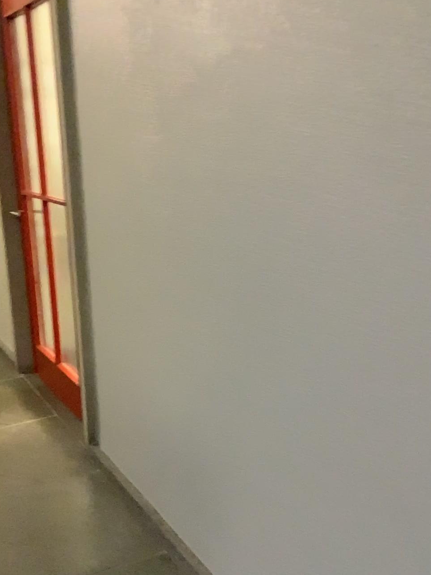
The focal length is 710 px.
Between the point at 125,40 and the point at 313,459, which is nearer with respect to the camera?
the point at 313,459

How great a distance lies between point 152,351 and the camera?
2436 millimetres

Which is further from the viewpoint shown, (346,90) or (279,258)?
(279,258)

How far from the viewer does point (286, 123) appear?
1588 millimetres

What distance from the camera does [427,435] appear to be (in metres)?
1.33

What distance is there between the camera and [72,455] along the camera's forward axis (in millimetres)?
3180

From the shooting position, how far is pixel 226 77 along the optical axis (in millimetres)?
1780

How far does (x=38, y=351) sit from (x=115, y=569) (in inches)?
72.3

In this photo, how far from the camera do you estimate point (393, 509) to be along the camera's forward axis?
56.6 inches

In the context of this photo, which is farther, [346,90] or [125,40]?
[125,40]

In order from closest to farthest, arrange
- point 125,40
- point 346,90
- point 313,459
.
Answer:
point 346,90
point 313,459
point 125,40

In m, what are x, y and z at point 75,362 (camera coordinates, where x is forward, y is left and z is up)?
(3.32, 0.66, -0.35)

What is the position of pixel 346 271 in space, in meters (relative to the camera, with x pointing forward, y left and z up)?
(1.48, -0.27, 0.03)

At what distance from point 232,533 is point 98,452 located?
3.87ft

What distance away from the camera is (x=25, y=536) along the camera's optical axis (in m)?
2.54

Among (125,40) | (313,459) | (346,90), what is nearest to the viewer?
(346,90)

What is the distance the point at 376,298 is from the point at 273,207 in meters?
0.39

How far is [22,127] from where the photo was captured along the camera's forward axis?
380 centimetres

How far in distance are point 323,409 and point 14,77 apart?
287 centimetres

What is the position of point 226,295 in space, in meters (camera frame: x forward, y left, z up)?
(1.94, -0.03, -0.02)

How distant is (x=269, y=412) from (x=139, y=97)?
1093 millimetres

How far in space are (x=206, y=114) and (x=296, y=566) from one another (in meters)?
1.19

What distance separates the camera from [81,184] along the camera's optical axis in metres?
2.82
